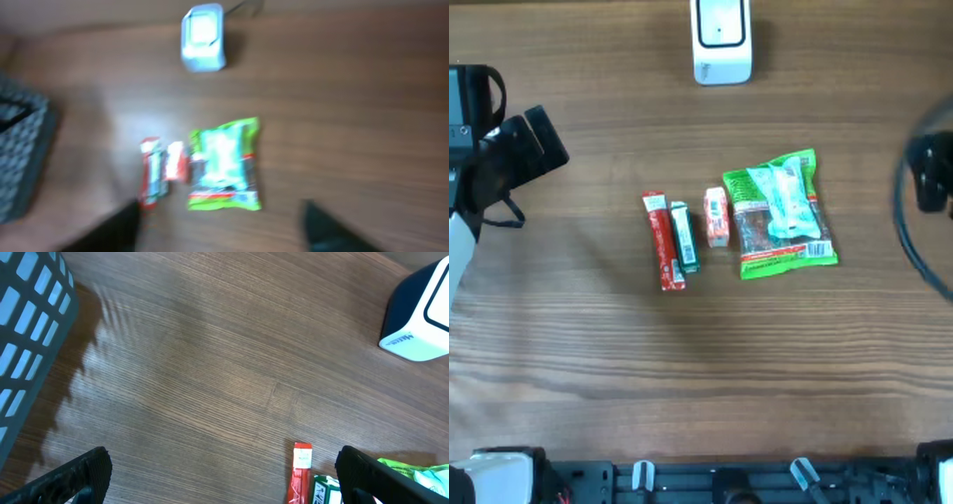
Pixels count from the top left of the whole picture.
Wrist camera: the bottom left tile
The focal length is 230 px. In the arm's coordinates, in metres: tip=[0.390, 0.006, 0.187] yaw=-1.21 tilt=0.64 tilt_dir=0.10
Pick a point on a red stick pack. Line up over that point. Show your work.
Red stick pack: pixel (302, 473)
Where the gripper would land: (194, 428)
Offset right in the picture ≈ 0.146 m
Offset up in the picture ≈ -0.060 m
Picture right, in the arm's axes = (cos(yaw), sin(yaw)) = (cos(-1.21), sin(-1.21)) = (0.353, -0.936)
Picture up, in the arm's axes = (-sin(yaw), cos(yaw)) = (0.936, 0.353)
Move = offset right · picture right + offset up · picture up = 0.146 · (0.353, -0.936) + (-0.060) · (0.936, 0.353) = (-0.005, -0.158) m
Goal = tip + move = (0.390, 0.006) + (-0.005, -0.158) = (0.385, -0.152) m
Distance to move = √((-0.005)² + (-0.158)²) = 0.158 m
Lined up before moving (within 0.02 m)? 0.158 ≥ 0.02, so no
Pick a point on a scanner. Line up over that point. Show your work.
Scanner: pixel (421, 315)
Where the gripper would land: (194, 428)
Offset right in the picture ≈ 0.293 m
Offset up in the picture ≈ 0.151 m
Picture right, in the arm's axes = (cos(yaw), sin(yaw)) = (cos(-1.21), sin(-1.21)) = (0.353, -0.936)
Picture up, in the arm's axes = (-sin(yaw), cos(yaw)) = (0.936, 0.353)
Move = offset right · picture right + offset up · picture up = 0.293 · (0.353, -0.936) + 0.151 · (0.936, 0.353) = (0.245, -0.221) m
Goal = tip + move = (0.390, 0.006) + (0.245, -0.221) = (0.635, -0.215) m
Distance to move = √(0.245² + (-0.221)²) = 0.330 m
Lined up before moving (within 0.02 m)? 0.330 ≥ 0.02, so no
